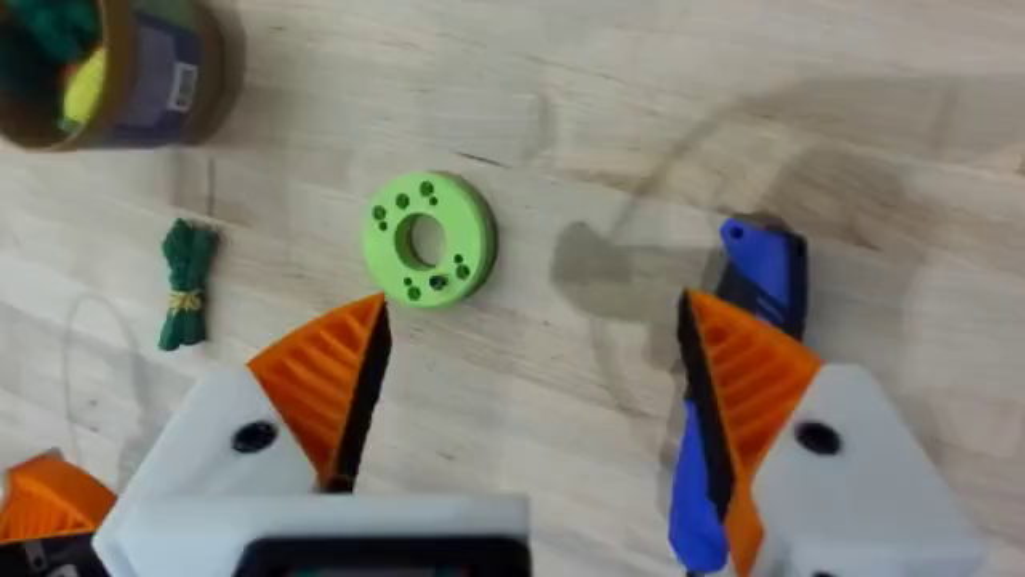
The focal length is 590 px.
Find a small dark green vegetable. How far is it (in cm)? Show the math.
Position in the image: (189, 284)
Opposite edges: (176, 349), (193, 221)
Size in pixels = sqrt((193 - 176)**2 + (349 - 221)**2) = 129 px
Actual size ~ 10.0 cm
Distance = focal length * actual size / size in pixels = 590 * 10.0 / 129 = 45.7 cm
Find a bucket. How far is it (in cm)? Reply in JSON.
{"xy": [130, 64], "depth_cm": 35.0}
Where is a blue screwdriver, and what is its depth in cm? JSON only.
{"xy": [753, 281], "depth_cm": 30.4}
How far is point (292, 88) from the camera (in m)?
0.413
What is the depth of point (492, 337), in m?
0.396
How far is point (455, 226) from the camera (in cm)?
36.9
